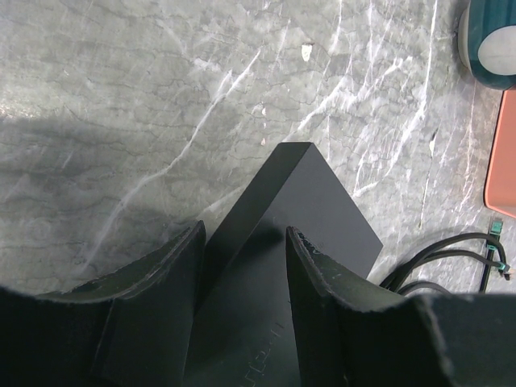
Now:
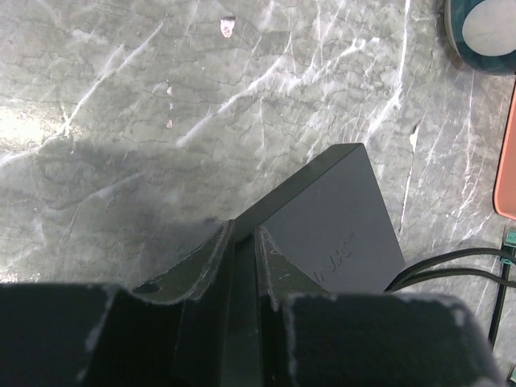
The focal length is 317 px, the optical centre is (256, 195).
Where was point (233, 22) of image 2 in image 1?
[310, 47]
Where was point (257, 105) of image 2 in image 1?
[325, 121]
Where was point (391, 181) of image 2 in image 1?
[415, 183]
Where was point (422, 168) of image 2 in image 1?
[437, 171]
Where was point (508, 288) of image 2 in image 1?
[492, 267]
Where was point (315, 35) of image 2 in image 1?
[368, 57]
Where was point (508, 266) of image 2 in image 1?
[492, 251]
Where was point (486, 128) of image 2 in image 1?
[482, 133]
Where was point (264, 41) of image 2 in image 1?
[332, 63]
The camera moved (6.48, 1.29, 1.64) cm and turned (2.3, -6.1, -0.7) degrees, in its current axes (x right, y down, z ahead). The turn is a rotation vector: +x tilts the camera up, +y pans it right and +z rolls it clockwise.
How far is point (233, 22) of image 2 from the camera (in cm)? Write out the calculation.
Same point in image 1: (310, 47)
Lens distortion: small
Without the rotation = (310, 47) rotated by (-2.3, 6.1, 0.7) degrees = (346, 60)
Shift in x = 346 - 233 = 113 px
Pixels from centre = 346 - 256 = 90 px
Depth = (focal length × move right - pixels from centre × move ahead) / shift = (317 × 6.48 - 90 × 1.64) / 113 = (2054.16 - 147.6) / 113 = 1906.56 / 113 = 16.9 cm
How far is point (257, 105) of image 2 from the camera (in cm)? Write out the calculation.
Same point in image 1: (325, 121)
Lens distortion: small
Without the rotation = (325, 121) rotated by (-2.3, 6.1, 0.7) degrees = (361, 133)
Shift in x = 361 - 257 = 104 px
Pixels from centre = 361 - 256 = 105 px
Depth = (focal length × move right - pixels from centre × move ahead) / shift = (317 × 6.48 - 105 × 1.64) / 104 = (2054.16 - 172.2) / 104 = 1881.96 / 104 = 18.1 cm
